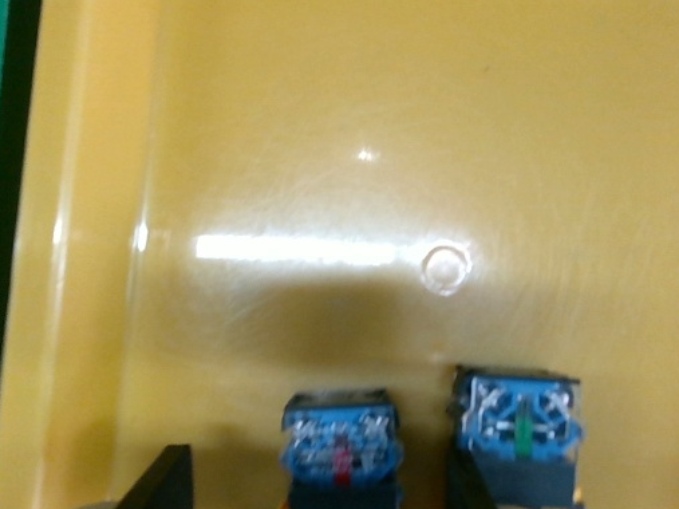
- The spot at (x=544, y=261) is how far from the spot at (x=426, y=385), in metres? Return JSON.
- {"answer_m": 0.060}
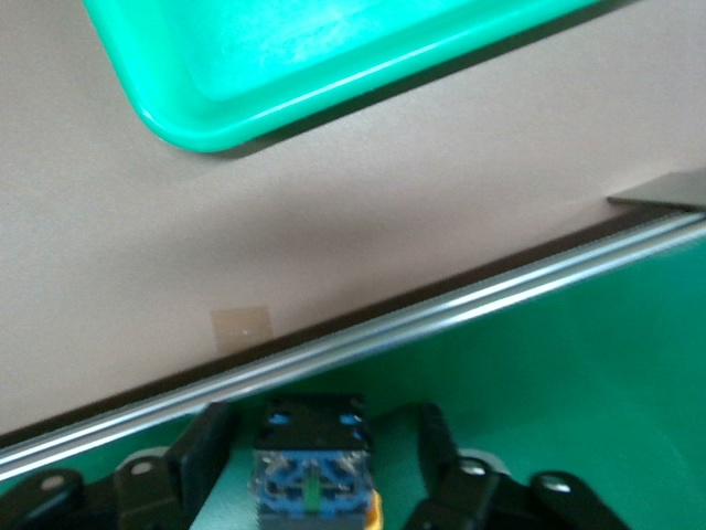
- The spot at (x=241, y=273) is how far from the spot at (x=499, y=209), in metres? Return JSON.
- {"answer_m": 0.129}
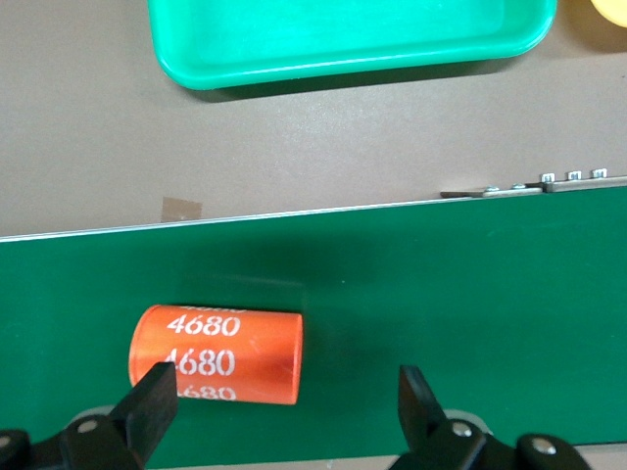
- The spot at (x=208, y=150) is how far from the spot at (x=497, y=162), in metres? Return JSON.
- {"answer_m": 0.206}
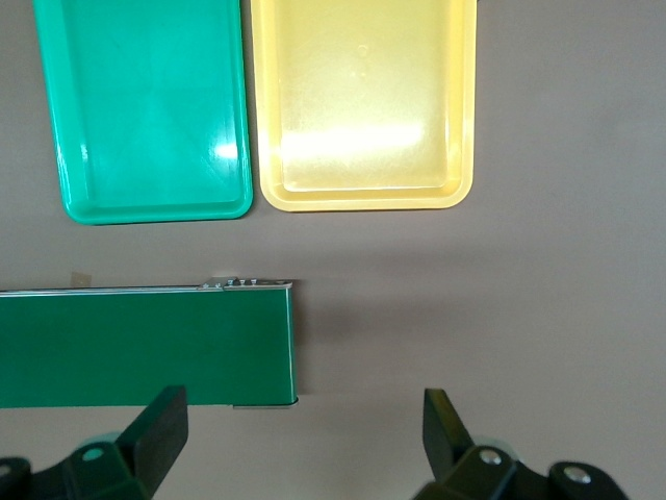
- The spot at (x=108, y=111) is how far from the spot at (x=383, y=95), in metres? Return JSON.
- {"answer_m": 0.361}
